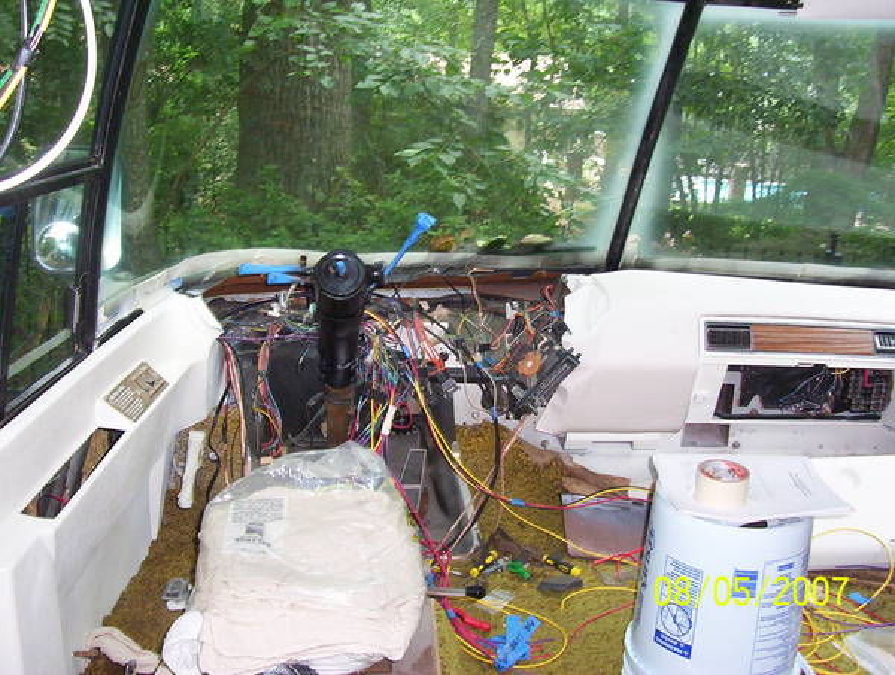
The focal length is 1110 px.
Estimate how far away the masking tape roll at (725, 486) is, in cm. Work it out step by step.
Edges: (695, 482), (749, 482)
Actual span: about 8.8 cm
Span in the image = 749 - 695 = 54 px
Depth = focal length * actual span / span in the image = 1110 * 8.8 / 54 = 180.9 cm
